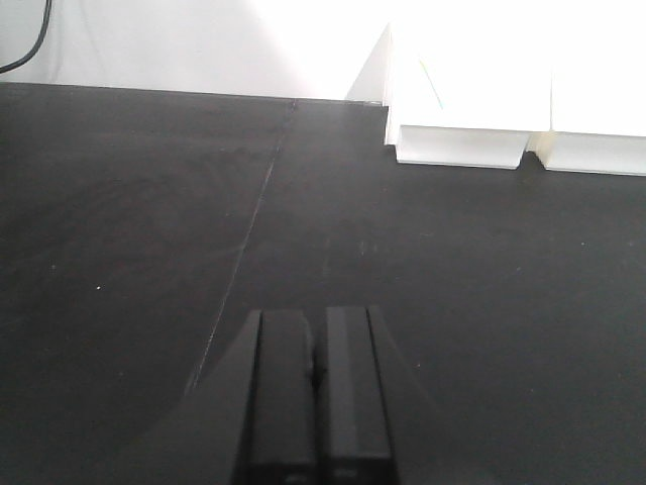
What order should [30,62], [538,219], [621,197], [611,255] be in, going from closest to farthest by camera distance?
[611,255] < [538,219] < [621,197] < [30,62]

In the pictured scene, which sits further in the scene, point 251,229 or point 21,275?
point 251,229

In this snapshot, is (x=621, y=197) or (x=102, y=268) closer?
(x=102, y=268)

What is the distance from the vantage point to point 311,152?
56.9 centimetres

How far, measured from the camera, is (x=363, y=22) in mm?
673

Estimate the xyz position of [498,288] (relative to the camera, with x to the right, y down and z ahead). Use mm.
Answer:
(139, 52, 375)

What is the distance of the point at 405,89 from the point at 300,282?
0.838ft

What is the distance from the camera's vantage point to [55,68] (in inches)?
29.26

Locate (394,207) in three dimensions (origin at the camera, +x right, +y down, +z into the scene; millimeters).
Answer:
(77, -11, 468)

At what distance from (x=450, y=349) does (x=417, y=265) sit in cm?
8.7

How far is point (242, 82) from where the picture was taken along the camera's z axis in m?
0.730

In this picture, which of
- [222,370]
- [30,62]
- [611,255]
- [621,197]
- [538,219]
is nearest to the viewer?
[222,370]

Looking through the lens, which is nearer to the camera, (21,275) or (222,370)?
(222,370)

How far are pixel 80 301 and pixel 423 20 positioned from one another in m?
0.545

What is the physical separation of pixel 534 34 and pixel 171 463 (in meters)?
0.698

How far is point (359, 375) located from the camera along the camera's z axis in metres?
0.088

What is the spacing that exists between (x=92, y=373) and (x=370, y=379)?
0.263 meters

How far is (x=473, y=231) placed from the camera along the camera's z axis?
439mm

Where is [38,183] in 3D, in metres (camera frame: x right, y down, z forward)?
(-0.269, -0.035, 0.493)

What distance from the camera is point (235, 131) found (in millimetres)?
616

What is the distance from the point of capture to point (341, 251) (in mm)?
408

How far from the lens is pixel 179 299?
35.5 centimetres

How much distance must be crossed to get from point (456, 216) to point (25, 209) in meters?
0.391
